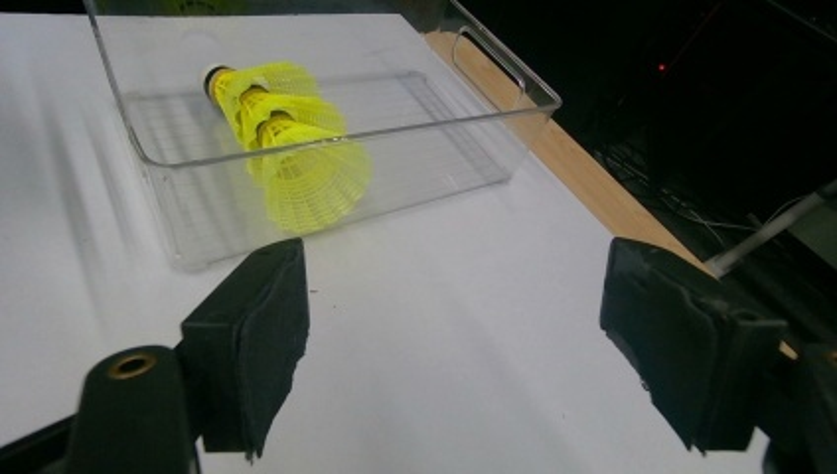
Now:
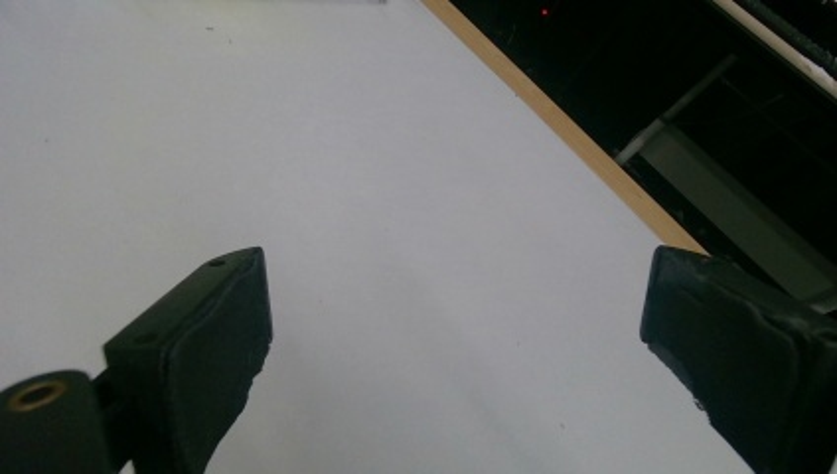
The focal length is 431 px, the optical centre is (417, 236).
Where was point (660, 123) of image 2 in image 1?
[818, 198]
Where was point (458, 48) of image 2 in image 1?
[595, 233]
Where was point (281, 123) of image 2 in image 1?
[390, 440]
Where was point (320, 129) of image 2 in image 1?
[437, 438]
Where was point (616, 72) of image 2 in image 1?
[756, 138]
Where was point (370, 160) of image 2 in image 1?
out of view
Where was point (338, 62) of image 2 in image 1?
[457, 303]
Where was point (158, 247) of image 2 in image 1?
out of view
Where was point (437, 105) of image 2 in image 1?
[576, 346]
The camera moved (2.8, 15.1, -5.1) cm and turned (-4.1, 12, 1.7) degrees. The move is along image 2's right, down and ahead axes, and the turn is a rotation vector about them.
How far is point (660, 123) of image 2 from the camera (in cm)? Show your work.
Same point in image 1: (818, 198)
Lens distortion: small
Without the rotation = (818, 198) rotated by (4.1, -12, -1.7) degrees = (676, 165)
Parallax in y = 165 − 123 = 42 px
Pixels from centre = 165 − 236 = -71 px
Depth = (focal length × move down − pixels from centre × move ahead) ÷ parallax = (431 × 15.1 − (-71) × (-5.1)) ÷ 42 = (6508.1 − 362.1) ÷ 42 = 6146 ÷ 42 = 146.3 cm
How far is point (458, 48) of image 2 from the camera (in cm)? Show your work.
Same point in image 1: (595, 233)
Lens distortion: small
Without the rotation = (595, 233) rotated by (4.1, -12, -1.7) degrees = (496, 199)
Parallax in y = 199 − 48 = 151 px
Pixels from centre = 199 − 236 = -37 px
Depth = (focal length × move down − pixels from centre × move ahead) ÷ parallax = (431 × 15.1 − (-37) × (-5.1)) ÷ 151 = (6508.1 − 188.7) ÷ 151 = 6319.4 ÷ 151 = 41.9 cm
